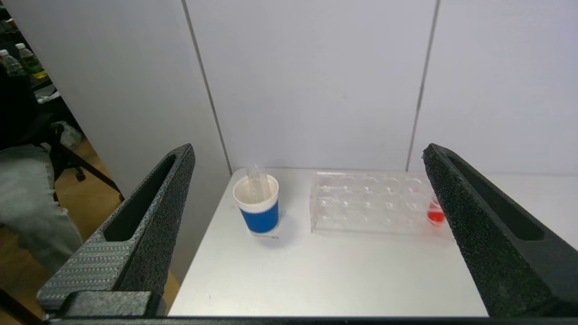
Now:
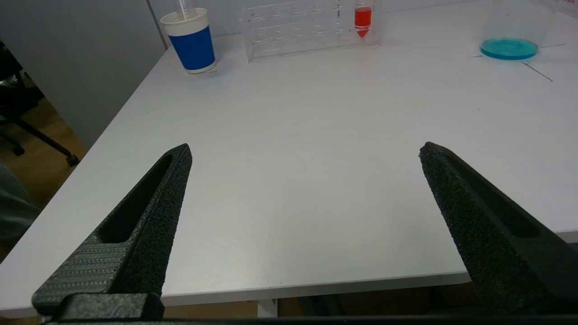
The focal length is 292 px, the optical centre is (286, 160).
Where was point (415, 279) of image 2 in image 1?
out of view
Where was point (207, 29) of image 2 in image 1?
[275, 205]
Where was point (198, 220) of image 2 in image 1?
out of view
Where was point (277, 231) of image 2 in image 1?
out of view
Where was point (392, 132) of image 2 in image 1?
out of view
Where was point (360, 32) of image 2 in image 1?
[431, 223]
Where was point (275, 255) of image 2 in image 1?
out of view
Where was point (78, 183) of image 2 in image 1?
out of view
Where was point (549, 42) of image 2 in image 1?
out of view
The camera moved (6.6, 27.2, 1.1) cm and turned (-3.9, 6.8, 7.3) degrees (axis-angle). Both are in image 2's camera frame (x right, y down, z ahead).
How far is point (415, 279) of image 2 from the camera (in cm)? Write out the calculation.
Same point in image 1: out of view, so can't triangulate
Depth by eye ~ 21.0 cm
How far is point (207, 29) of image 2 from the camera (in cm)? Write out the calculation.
Same point in image 1: (275, 205)
Lens distortion: small
With the camera's turn undone = (275, 205) rotated by (3.9, -6.8, -7.3) degrees = (245, 188)
Shift in y = 188 - 29 = 159 px
Pixels from centre = 188 - 160 = 28 px
Depth = (focal length * move down - pixels from centre * move ahead) / shift = (292 * 27.2 - 28 * 1.1) / 159 = (7942.4 - 30.8) / 159 = 7911.6 / 159 = 49.8 cm
